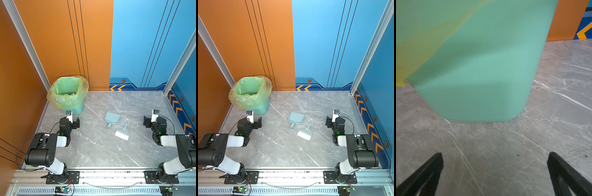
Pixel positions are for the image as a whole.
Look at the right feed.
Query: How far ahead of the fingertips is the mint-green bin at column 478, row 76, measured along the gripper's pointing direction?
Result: 4.7 cm
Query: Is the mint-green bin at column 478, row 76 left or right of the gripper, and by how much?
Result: left: 1.6 cm
